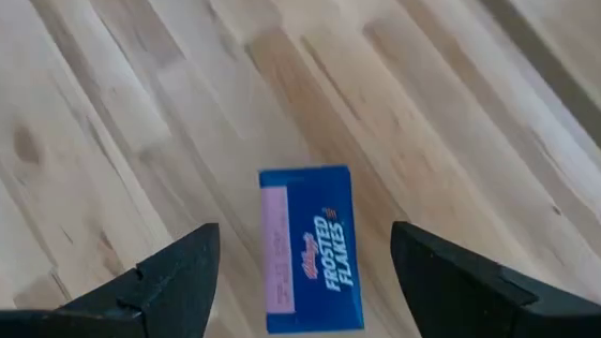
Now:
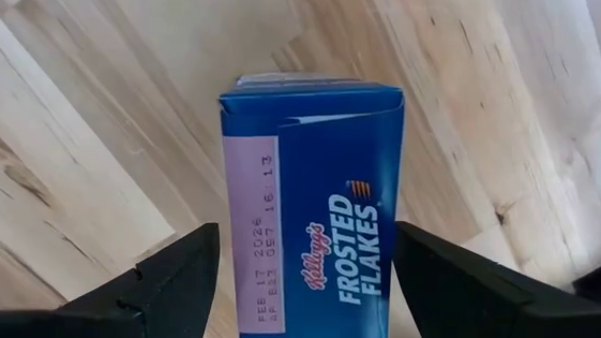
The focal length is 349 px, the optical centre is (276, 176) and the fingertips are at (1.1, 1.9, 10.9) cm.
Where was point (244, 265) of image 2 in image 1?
[268, 260]
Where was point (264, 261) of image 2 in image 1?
[280, 257]
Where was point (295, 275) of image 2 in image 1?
[298, 267]
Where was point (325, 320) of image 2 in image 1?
[318, 302]
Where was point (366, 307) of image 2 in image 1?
[345, 293]
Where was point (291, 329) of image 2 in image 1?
[298, 309]
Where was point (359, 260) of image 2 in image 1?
[335, 258]
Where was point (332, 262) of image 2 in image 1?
[319, 259]
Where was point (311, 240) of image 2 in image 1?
[306, 244]
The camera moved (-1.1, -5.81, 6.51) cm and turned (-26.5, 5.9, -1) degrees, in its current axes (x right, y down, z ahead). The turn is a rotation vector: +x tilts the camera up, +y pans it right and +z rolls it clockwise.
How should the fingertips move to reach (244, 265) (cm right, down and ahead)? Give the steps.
Same point in image 1: (268, 260)
Lens distortion: small
Without the rotation = (268, 260) rotated by (26.5, -5.9, 1) degrees = (231, 95)
Shift in y = 95 − 265 = -170 px
Pixels from centre = 95 − 176 = -81 px
Depth = (focal length × move down − pixels from centre × move ahead) / shift = (349 × (-5.81) − (-81) × 6.51) / (-170) = (-2027.69 − (-527.31)) / (-170) = -1500.38 / (-170) = 8.8 cm
Right of the camera = (x − centre x) × depth / focal length = (244 − 276) × 8.8 / 349 = -0.8 cm
Down from the camera = (y − centre y) × depth / focal length = (265 − 176) × 8.8 / 349 = 2.2 cm
Offset = (right, down, depth) − fingertips = (-0.8, 2.2, 8.8) − (1.1, 1.9, 10.9) = (-1.9, 0.3, -2.1) cm
Between the fingers? yes
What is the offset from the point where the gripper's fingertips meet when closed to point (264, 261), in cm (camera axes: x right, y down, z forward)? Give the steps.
Same point in image 1: (280, 257)
Lens distortion: small
Without the rotation = (280, 257) rotated by (26.5, -5.9, 1) degrees = (243, 92)
Shift in y = 92 − 261 = -169 px
Pixels from centre = 92 − 176 = -84 px
Depth = (focal length × move down − pixels from centre × move ahead) / shift = (349 × (-5.81) − (-84) × 6.51) / (-169) = (-2027.69 − (-546.84)) / (-169) = -1480.85 / (-169) = 8.8 cm
Right of the camera = (x − centre x) × depth / focal length = (264 − 276) × 8.8 / 349 = -0.3 cm
Down from the camera = (y − centre y) × depth / focal length = (261 − 176) × 8.8 / 349 = 2.1 cm
Offset = (right, down, depth) − fingertips = (-0.3, 2.1, 8.8) − (1.1, 1.9, 10.9) = (-1.4, 0.2, -2.1) cm
Between the fingers? yes
